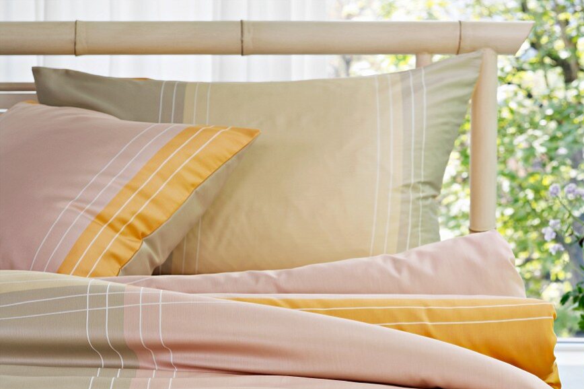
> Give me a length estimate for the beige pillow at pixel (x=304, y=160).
69 cm
